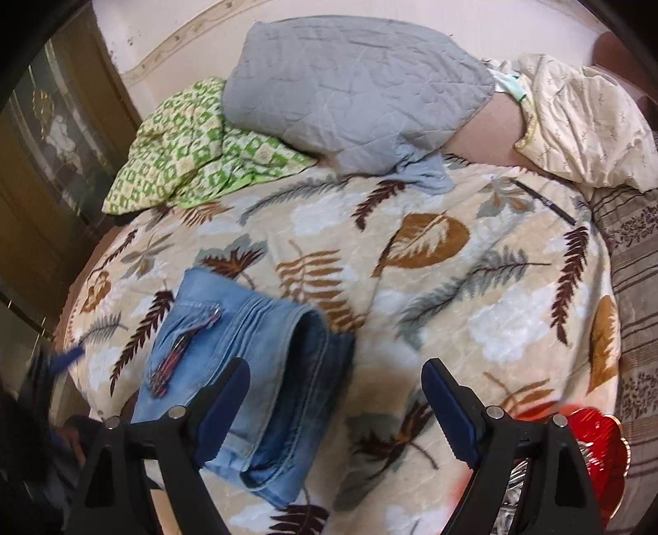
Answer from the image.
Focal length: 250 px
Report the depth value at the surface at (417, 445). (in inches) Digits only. 7.7
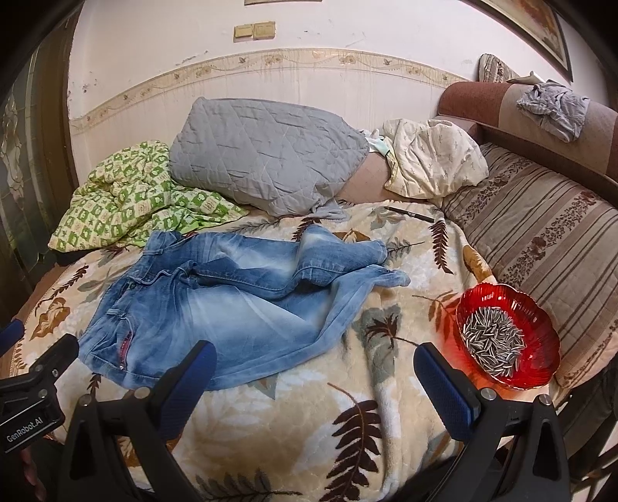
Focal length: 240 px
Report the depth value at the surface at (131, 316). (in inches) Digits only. 11.3
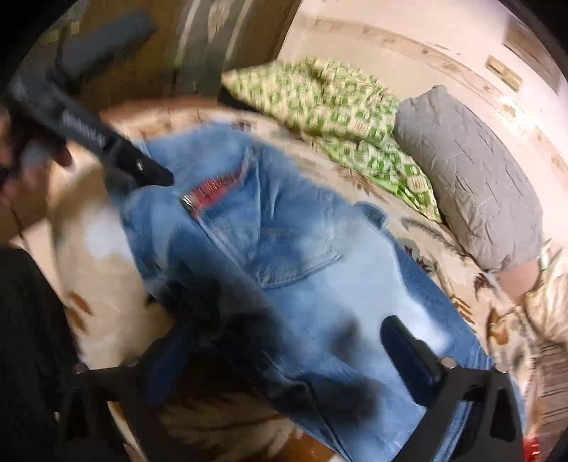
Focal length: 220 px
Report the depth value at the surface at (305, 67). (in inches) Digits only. 20.3
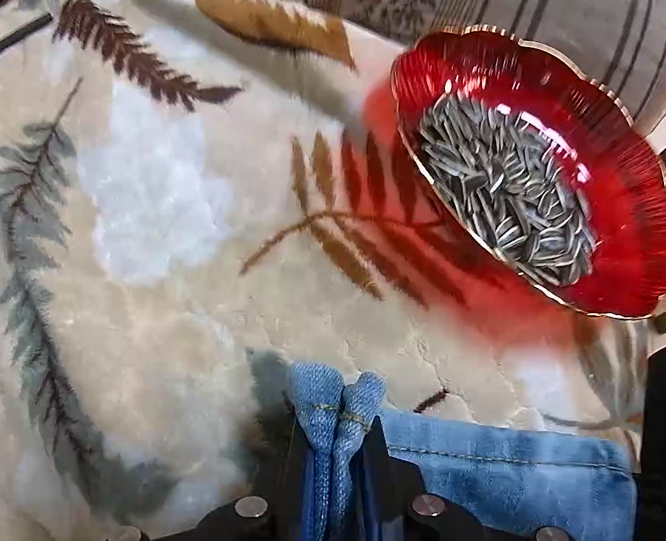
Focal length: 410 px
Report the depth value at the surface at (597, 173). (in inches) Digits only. 9.6
